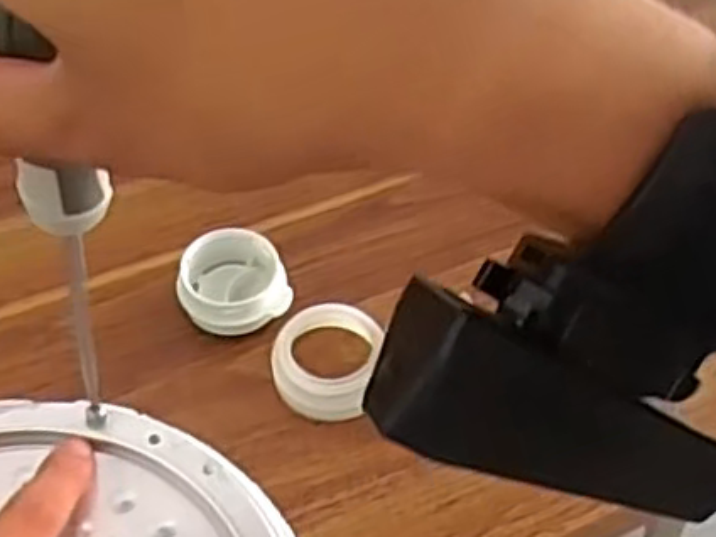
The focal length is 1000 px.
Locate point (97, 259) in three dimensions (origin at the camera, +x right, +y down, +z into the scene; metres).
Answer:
(-0.108, -0.004, 0.419)

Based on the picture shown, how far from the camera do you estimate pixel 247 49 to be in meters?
0.160

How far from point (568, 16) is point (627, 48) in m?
0.010

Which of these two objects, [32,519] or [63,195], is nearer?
[63,195]

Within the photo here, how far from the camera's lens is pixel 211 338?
0.399 meters

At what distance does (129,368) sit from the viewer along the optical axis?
0.385 meters

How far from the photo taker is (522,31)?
0.491ft

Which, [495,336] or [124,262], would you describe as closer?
[495,336]

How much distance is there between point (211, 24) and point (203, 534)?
0.707ft

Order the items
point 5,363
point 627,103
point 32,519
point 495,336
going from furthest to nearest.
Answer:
point 5,363, point 32,519, point 495,336, point 627,103

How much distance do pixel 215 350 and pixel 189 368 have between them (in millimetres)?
13

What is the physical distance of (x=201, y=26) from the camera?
16.1 centimetres

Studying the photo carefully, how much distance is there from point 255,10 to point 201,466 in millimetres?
215

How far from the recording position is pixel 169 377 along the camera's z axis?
0.385 meters

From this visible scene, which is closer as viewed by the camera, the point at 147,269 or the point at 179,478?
the point at 179,478

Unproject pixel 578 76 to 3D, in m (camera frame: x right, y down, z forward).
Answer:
(0.033, -0.029, 0.149)

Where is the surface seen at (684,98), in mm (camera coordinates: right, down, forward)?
(49, -26, 151)

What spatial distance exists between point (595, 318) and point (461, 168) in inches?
1.68

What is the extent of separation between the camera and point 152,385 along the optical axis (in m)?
0.381

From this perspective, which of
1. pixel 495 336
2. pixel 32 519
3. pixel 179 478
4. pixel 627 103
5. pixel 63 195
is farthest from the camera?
pixel 179 478

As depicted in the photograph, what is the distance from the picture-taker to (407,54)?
15.2cm

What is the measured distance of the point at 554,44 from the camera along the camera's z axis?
15.0 cm
